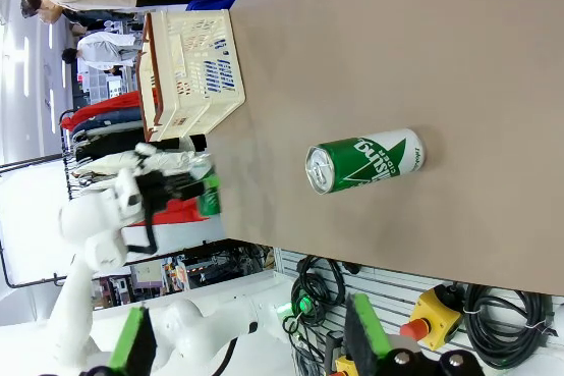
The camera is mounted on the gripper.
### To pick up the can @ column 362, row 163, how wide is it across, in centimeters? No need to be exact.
roughly 5 cm

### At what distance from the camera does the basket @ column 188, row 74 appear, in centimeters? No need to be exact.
roughly 80 cm

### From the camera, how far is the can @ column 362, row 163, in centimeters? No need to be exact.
roughly 36 cm

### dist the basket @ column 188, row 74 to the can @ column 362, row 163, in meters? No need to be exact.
roughly 0.57 m

